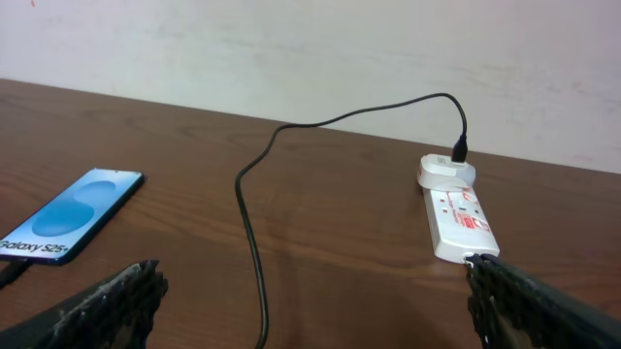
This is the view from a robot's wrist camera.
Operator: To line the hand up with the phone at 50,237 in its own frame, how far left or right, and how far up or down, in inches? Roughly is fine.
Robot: Left: 10 in / down: 5 in
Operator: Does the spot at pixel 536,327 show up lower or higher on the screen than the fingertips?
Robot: Lower
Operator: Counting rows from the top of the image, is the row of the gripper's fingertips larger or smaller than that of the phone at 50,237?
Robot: Larger
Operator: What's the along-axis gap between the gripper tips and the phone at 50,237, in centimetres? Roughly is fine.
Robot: About 18 cm
